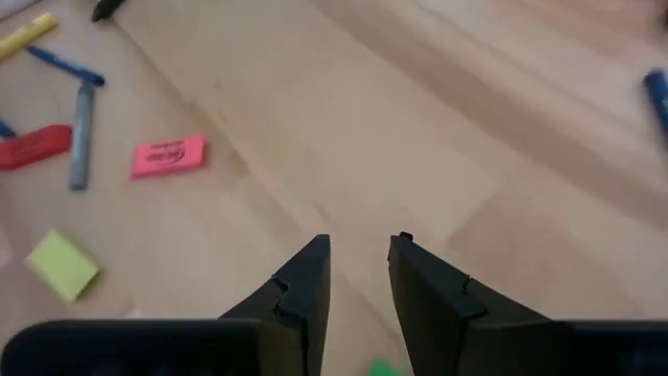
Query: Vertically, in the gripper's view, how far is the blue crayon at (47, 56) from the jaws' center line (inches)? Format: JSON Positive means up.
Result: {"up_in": 2.4}
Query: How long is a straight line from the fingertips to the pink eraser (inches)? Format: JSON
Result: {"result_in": 5.8}
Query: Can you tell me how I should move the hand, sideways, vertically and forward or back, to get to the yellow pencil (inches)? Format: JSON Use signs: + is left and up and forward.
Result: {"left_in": 9.6, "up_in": 3.4, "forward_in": 8.2}
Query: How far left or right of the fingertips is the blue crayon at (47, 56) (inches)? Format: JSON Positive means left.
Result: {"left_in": 9.1}
